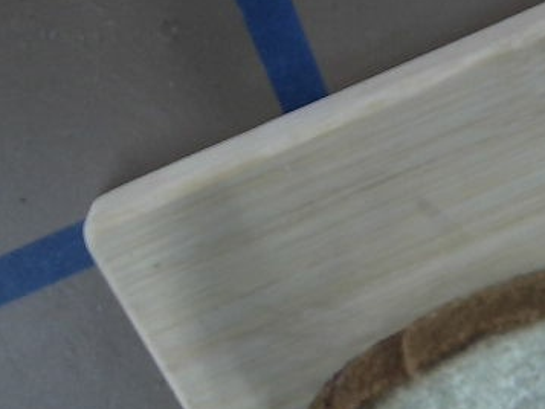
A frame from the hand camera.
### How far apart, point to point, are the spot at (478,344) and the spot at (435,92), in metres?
Around 0.049 metres.

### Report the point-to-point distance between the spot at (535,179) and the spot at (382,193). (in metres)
Around 0.031 metres.

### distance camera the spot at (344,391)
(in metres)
Around 0.143 metres.

